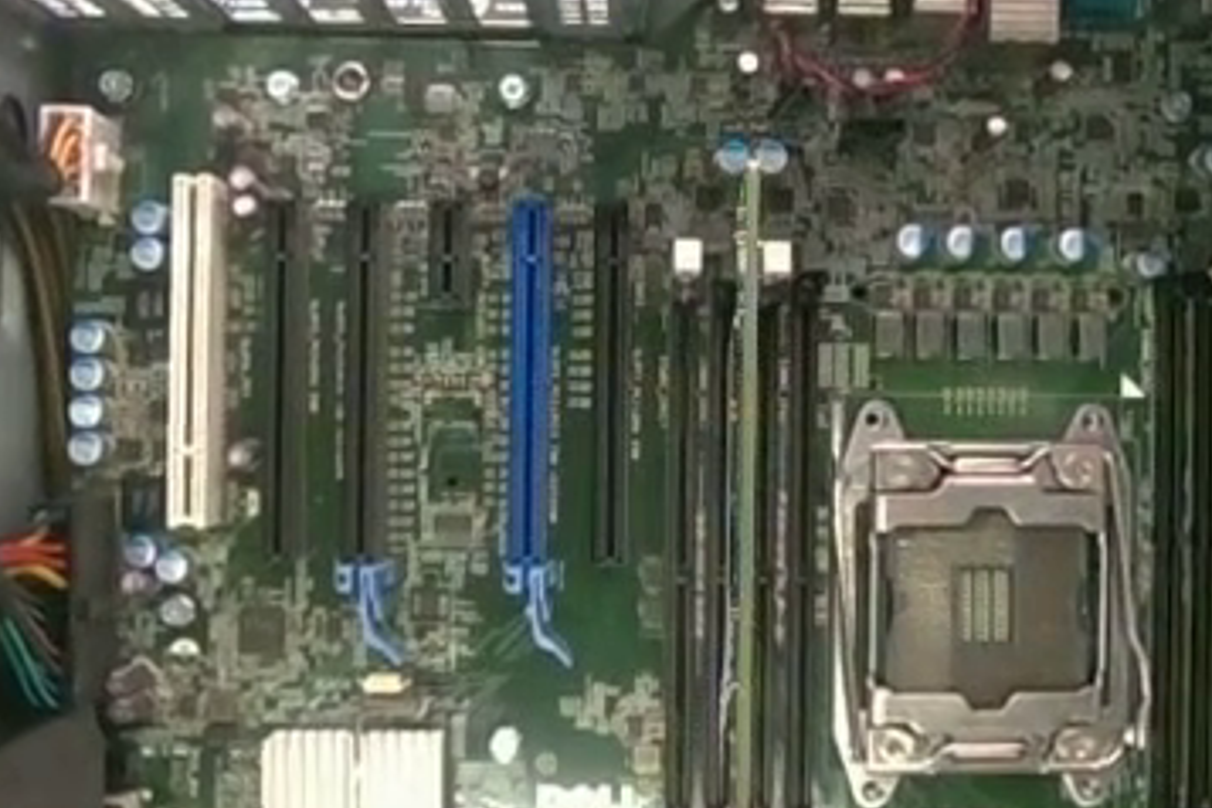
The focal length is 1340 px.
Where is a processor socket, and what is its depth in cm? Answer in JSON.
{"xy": [989, 650], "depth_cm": 33.8}
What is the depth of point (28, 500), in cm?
32.7
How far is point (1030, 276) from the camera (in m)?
0.342
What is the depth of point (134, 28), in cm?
33.3
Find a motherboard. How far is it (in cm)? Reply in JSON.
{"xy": [527, 378], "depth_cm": 33.2}
